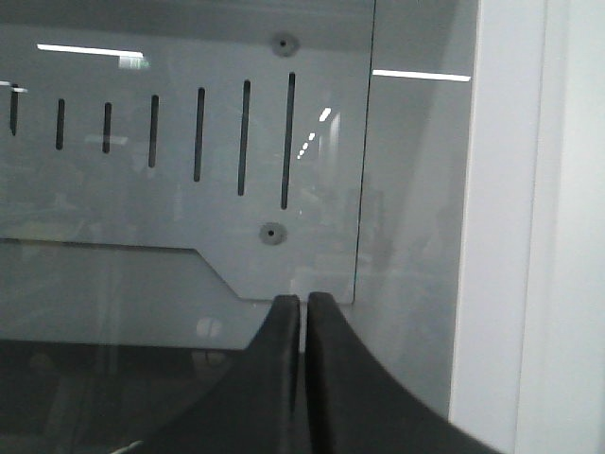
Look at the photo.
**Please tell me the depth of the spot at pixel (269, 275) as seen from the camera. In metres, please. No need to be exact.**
approximately 1.03 metres

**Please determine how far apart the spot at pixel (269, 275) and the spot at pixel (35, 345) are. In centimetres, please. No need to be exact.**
approximately 52 centimetres

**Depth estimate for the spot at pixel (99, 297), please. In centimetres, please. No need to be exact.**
approximately 103 centimetres

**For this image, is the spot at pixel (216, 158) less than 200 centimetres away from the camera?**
yep

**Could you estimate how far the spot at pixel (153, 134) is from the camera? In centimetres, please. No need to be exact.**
approximately 101 centimetres

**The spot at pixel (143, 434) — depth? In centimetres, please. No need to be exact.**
approximately 54 centimetres

